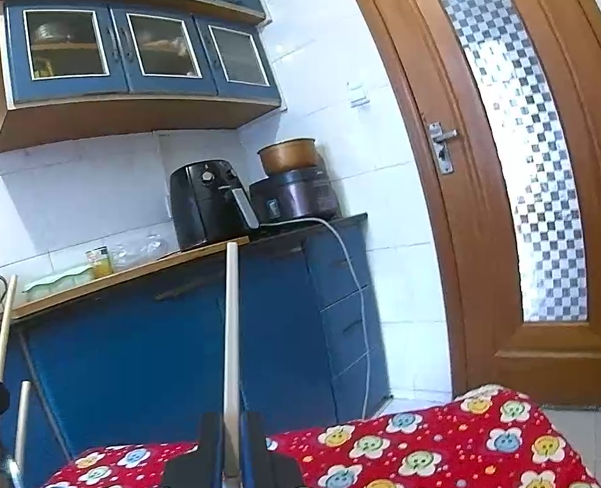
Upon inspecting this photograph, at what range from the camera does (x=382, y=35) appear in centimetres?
130.6

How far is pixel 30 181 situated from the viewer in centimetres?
104.0

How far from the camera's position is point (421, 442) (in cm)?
32.8

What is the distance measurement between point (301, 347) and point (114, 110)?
0.943 m

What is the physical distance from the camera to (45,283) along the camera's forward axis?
92.6 centimetres

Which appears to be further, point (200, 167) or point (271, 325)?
point (200, 167)

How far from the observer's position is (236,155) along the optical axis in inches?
69.90

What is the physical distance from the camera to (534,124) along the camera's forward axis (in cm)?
108.5

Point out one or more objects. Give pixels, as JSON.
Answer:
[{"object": "white chopstick", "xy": [233, 340]}]

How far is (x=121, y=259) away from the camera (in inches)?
41.41

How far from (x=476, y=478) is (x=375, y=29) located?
1.461 meters

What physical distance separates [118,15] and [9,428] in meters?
1.242

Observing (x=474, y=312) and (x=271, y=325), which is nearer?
(x=271, y=325)

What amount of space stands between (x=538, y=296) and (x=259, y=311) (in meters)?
0.951

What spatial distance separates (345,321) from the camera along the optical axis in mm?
1347

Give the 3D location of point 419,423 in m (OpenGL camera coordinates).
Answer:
(0.130, -0.177, -0.362)

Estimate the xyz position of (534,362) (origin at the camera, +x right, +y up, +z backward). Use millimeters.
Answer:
(849, -358, -1165)

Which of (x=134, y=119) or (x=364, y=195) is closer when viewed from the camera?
(x=134, y=119)
